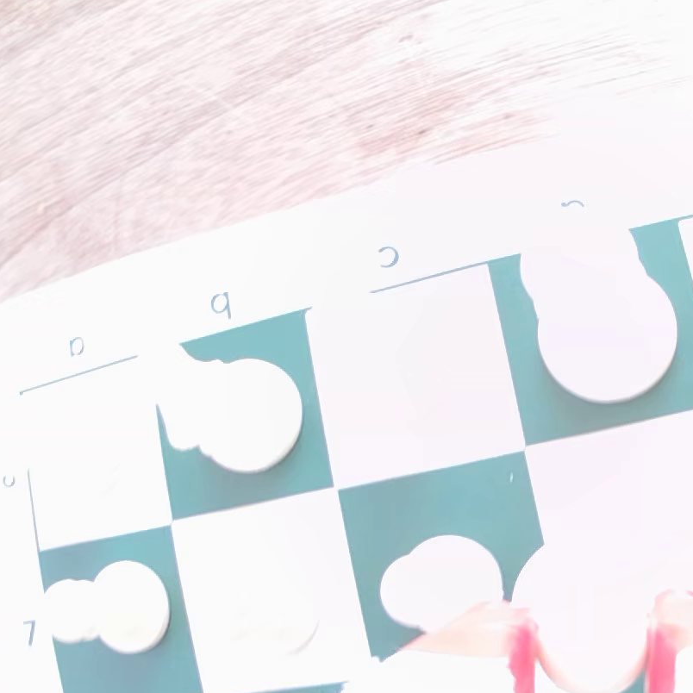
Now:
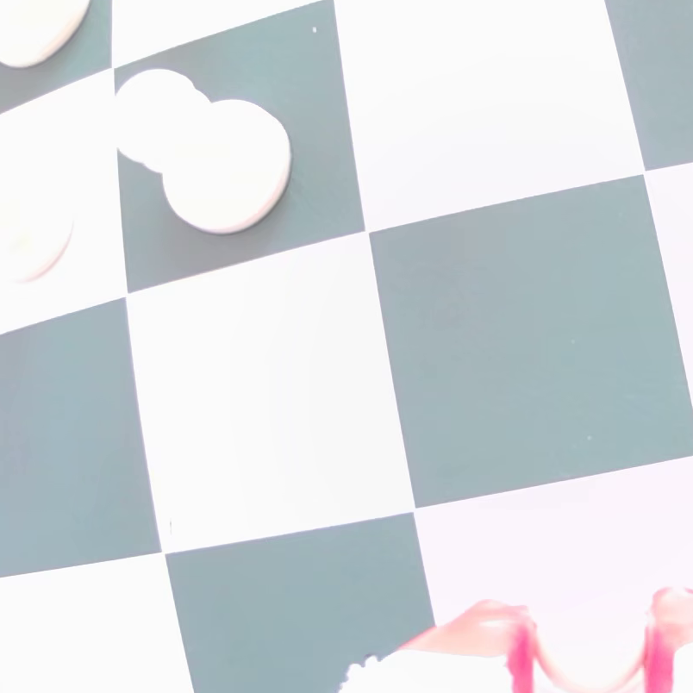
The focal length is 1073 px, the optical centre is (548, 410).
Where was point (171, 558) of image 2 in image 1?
out of view
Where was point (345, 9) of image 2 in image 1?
[523, 459]
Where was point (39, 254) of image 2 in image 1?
[286, 638]
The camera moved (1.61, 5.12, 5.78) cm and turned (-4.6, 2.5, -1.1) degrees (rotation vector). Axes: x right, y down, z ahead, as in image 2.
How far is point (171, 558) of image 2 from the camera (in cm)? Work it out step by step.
Match in image 1: out of view, so can't triangulate
Estimated depth: about 14.0 cm
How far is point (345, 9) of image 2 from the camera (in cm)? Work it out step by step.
Match in image 1: (523, 459)
Lens distortion: too large to triangulate
Estimated depth: about 14.3 cm
